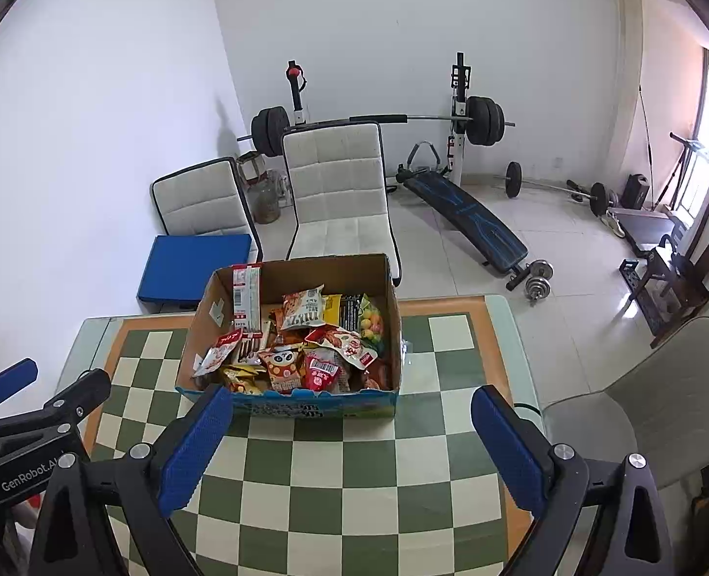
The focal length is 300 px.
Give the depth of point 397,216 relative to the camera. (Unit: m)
2.03 m.
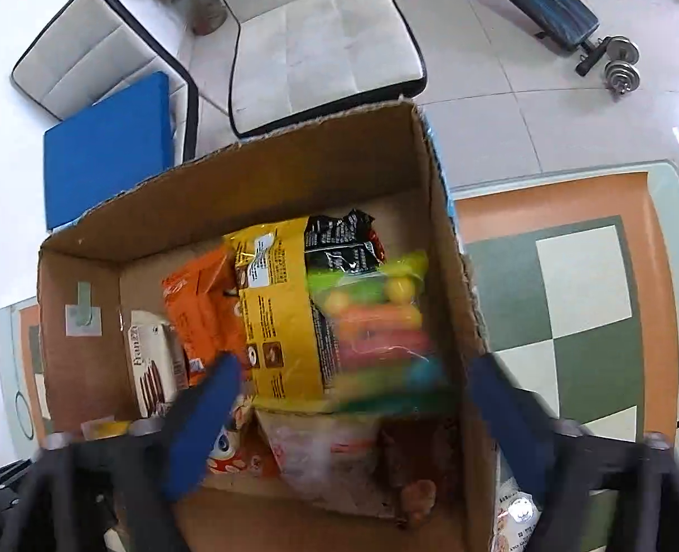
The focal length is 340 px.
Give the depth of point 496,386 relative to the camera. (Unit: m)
0.09 m.
